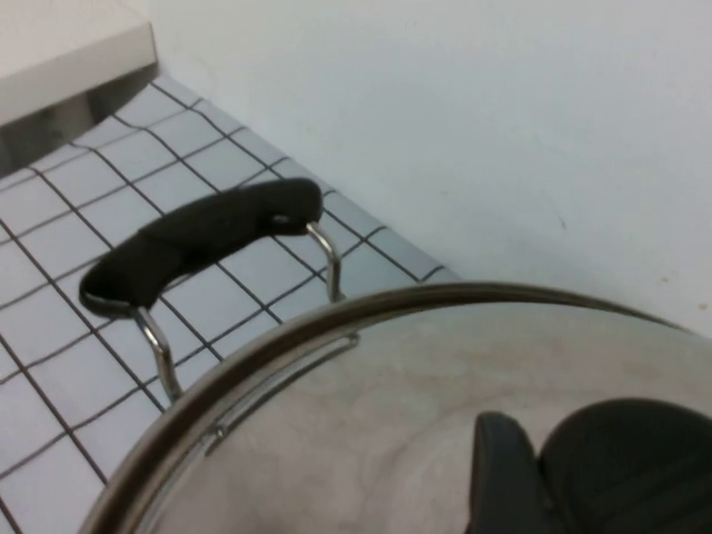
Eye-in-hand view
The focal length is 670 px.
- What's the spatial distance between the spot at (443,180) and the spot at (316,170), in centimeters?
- 11.3 cm
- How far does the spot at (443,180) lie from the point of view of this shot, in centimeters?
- 36.3 cm
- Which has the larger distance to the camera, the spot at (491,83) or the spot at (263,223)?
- The spot at (491,83)
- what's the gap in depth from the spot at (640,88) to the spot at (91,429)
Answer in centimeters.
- 6.5 cm
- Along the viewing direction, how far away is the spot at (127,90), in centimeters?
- 54.7 cm
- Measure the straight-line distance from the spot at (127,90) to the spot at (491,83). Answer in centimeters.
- 34.8 cm
